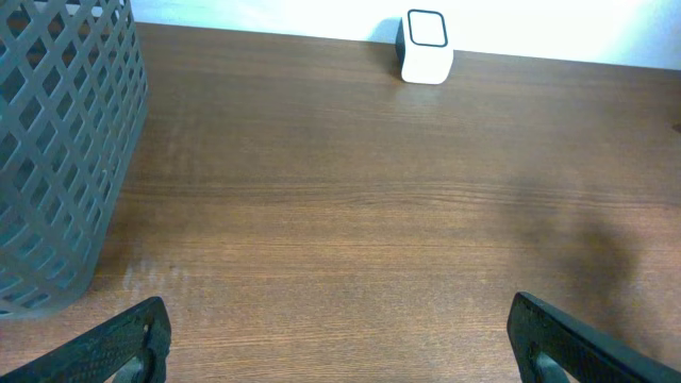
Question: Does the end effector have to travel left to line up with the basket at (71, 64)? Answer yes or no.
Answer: Yes

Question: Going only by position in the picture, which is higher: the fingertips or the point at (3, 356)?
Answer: The fingertips

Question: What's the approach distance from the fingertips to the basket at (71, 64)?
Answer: 9 inches

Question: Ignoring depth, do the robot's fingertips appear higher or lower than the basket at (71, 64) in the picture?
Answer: Lower

